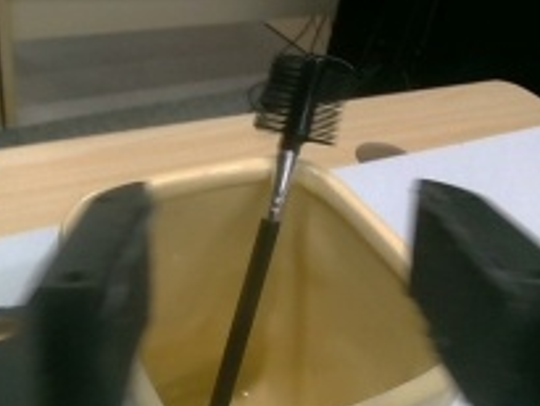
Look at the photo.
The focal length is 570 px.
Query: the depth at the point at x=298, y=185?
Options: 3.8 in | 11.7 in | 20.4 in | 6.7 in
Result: 6.7 in
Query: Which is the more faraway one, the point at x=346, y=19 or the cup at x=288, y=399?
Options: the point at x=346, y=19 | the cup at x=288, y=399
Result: the point at x=346, y=19
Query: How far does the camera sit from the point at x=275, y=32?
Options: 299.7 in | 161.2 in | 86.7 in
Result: 86.7 in
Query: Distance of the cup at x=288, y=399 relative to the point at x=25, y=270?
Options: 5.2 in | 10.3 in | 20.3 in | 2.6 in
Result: 5.2 in
